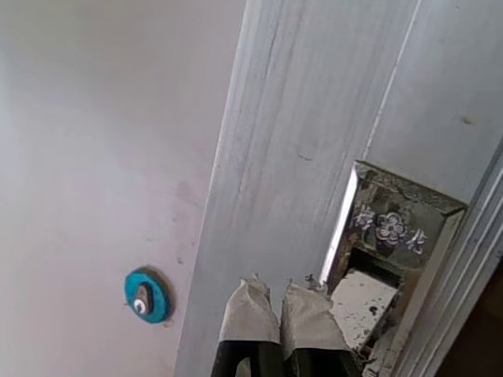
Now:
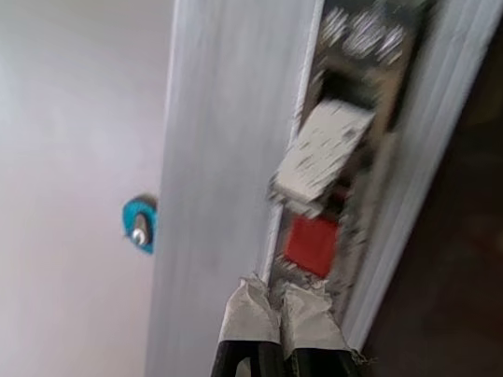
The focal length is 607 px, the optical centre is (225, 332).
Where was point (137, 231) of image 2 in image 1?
[138, 301]
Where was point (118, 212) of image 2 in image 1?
[121, 280]
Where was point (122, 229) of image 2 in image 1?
[124, 297]
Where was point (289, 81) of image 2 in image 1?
[314, 236]
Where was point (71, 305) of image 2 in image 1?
[66, 363]
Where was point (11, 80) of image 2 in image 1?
[24, 147]
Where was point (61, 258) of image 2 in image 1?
[59, 318]
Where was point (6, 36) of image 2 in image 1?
[22, 106]
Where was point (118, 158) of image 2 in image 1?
[124, 229]
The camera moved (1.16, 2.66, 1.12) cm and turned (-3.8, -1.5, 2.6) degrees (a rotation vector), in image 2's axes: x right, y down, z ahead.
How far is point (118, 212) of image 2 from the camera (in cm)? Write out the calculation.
Match in image 1: (121, 280)
Lens distortion: small
Corrected for the turn = (121, 280) rotated by (3.8, 1.5, -2.6) degrees = (133, 244)
Disparity in y = 244 − 212 = 32 px
Pixels from centre = 244 − 332 = -88 px
Depth = (focal length × move down − pixels from centre × move ahead) / disparity = (607 × 2.66 − (-88) × 1.12) / 32 = (1614.62 − (-98.56)) / 32 = 1713.18 / 32 = 53.5 cm
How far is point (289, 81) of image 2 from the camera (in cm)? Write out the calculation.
Match in image 1: (314, 236)
Lens distortion: small
Corrected for the turn = (314, 236) rotated by (3.8, 1.5, -2.6) degrees = (326, 189)
Disparity in y = 189 − 81 = 108 px
Pixels from centre = 189 − 332 = -143 px
Depth = (focal length × move down − pixels from centre × move ahead) / disparity = (607 × 2.66 − (-143) × 1.12) / 108 = (1614.62 − (-160.16)) / 108 = 1774.78 / 108 = 16.4 cm
